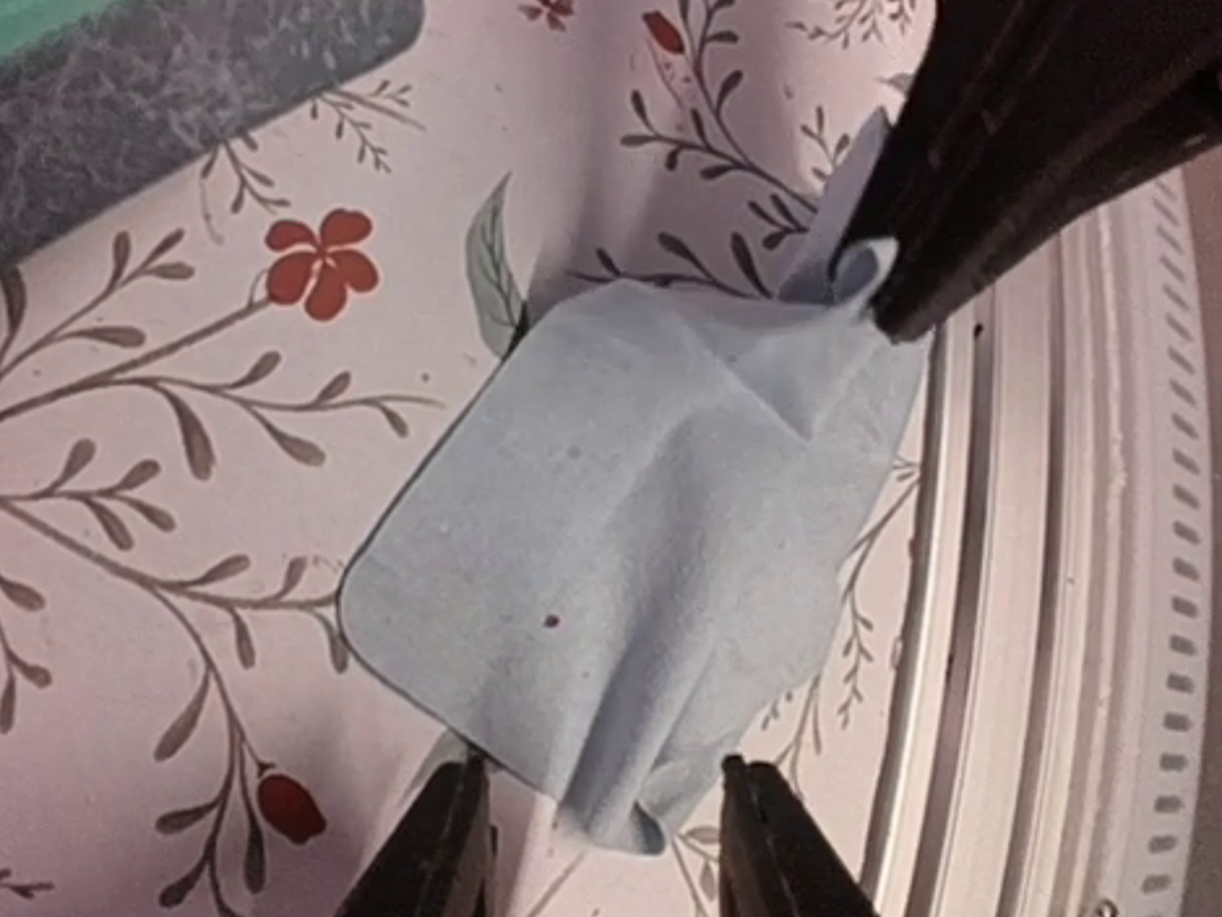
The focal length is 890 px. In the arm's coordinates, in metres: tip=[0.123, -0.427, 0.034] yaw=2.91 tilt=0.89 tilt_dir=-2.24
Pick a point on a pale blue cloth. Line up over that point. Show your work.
Pale blue cloth: pixel (597, 582)
Spot straight below the gripper: (515, 768)
Gap right in the picture ≈ 0.013 m
Gap up in the picture ≈ 0.028 m
Picture right, in the arm's axes = (cos(yaw), sin(yaw)) = (cos(2.91), sin(2.91)) = (-0.973, 0.230)
Picture up, in the arm's axes = (-sin(yaw), cos(yaw)) = (-0.230, -0.973)
Move = gap right * picture right + gap up * picture up = 0.013 * (-0.973, 0.230) + 0.028 * (-0.230, -0.973) = (-0.019, -0.024) m
New position = tip + move = (0.123, -0.427) + (-0.019, -0.024) = (0.104, -0.451) m
Length of the move = sqrt((-0.019)^2 + (-0.024)^2) = 0.031 m
Lined up to begin with (within 0.02 m)? 0.031 >= 0.02, so no
